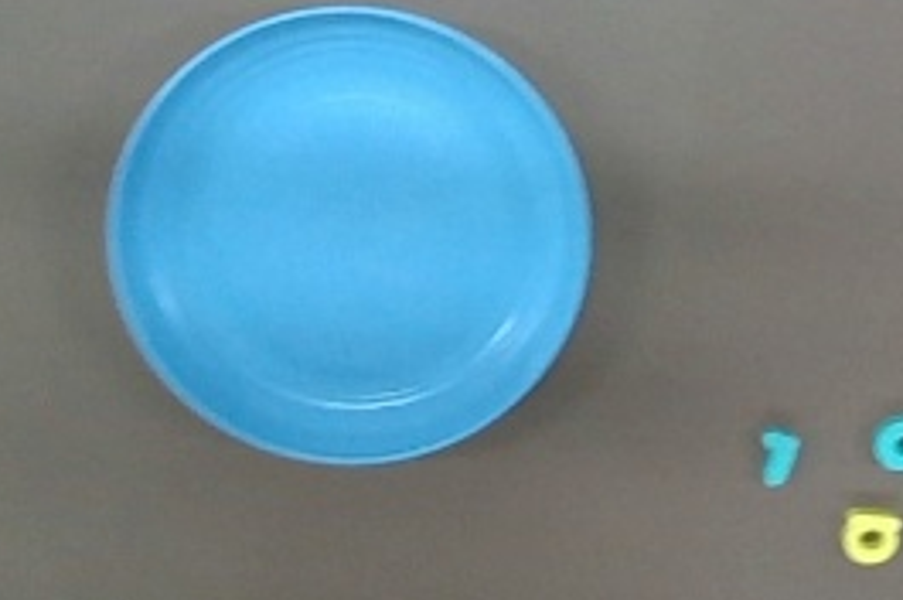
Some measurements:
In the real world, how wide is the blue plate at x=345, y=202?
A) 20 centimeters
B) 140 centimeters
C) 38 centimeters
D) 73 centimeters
A
